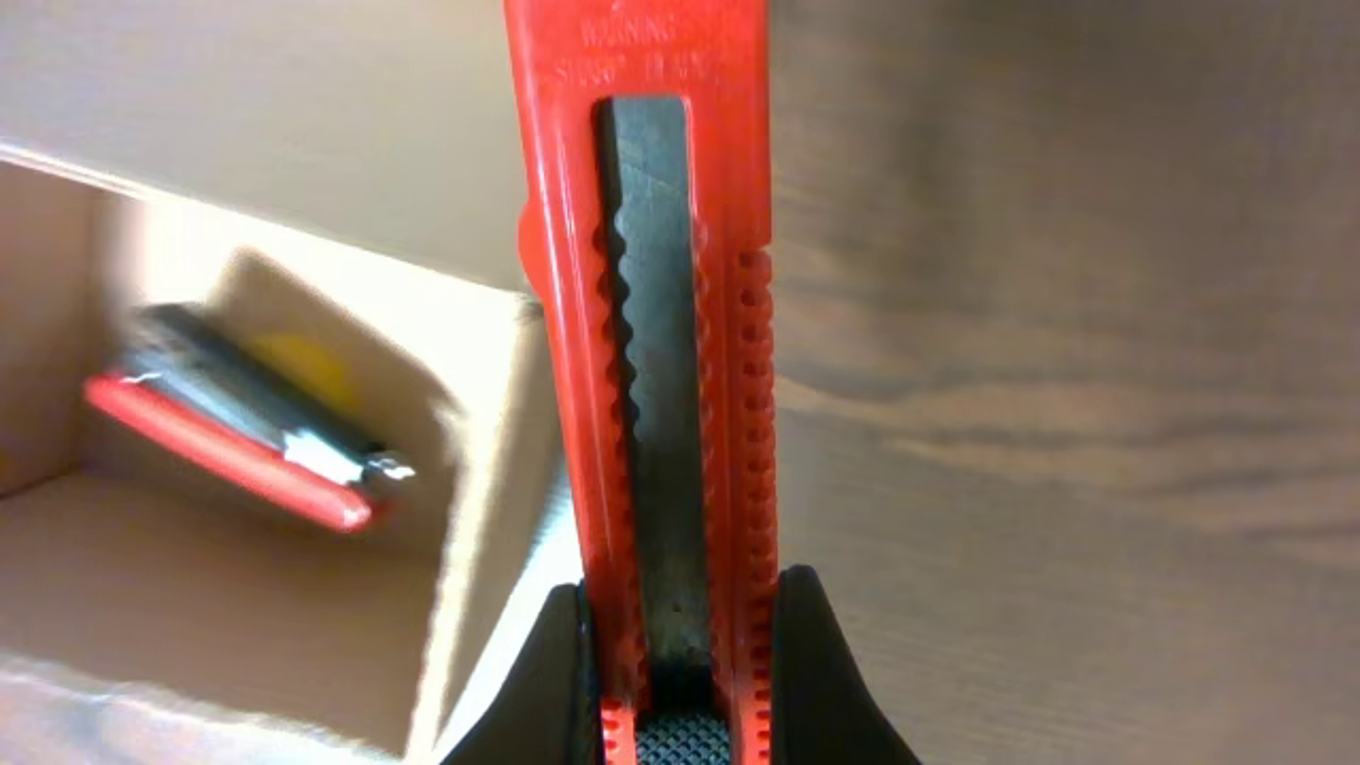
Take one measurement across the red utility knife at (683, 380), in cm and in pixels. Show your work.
Actual size ≈ 2.3 cm
Edge pixels: (557, 384), (772, 378)
Apparent size = √((772 − 557)² + (384 − 378)²) = 215 px
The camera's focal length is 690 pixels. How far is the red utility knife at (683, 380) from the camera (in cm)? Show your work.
Depth = focal length × actual size / apparent size = 690 × 2.3 / 215 = 7.4 cm
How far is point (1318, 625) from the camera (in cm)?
27.2
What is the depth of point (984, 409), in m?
0.26
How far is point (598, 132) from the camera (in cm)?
6.6
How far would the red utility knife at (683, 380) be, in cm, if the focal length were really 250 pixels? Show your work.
Depth = focal length × actual size / apparent size = 250 × 2.3 / 215 = 2.7 cm
